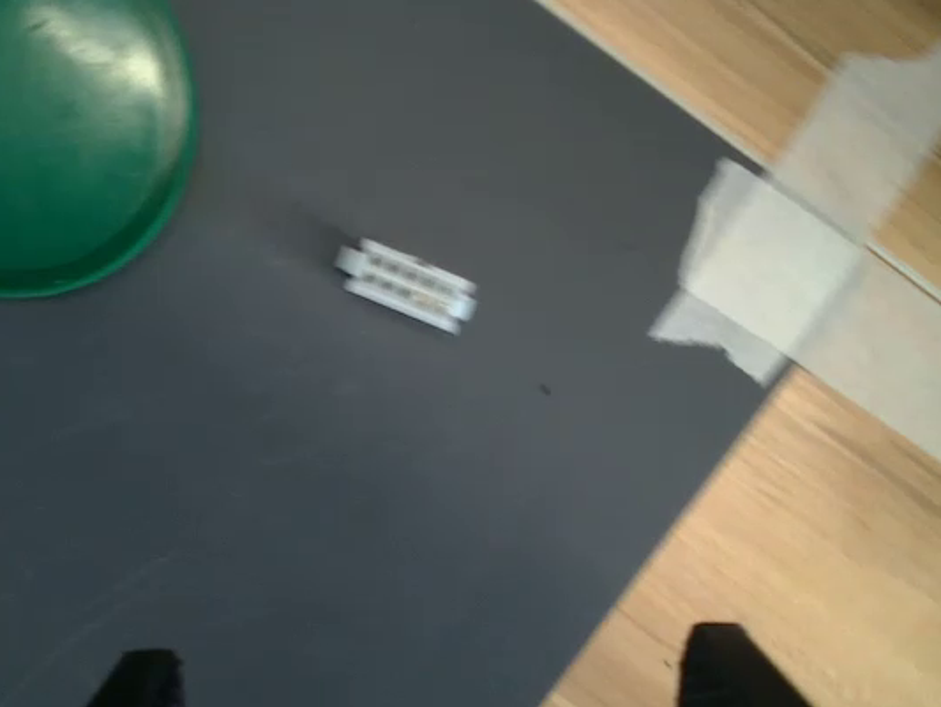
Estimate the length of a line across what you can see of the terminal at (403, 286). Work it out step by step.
True size ~ 1.3 cm
Edges: (394, 310), (415, 258)
Size in the image = sqrt((415 - 394)**2 + (310 - 258)**2) = 56 px
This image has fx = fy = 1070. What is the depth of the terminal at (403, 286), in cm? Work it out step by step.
Depth = focal length * true size / size in the image = 1070 * 1.3 / 56 = 24.8 cm
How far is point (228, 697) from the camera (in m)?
0.27
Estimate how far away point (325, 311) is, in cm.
25.3
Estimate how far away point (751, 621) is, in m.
0.28
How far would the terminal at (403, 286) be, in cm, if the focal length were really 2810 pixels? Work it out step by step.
Depth = focal length * true size / size in the image = 2810 * 1.3 / 56 = 65.2 cm
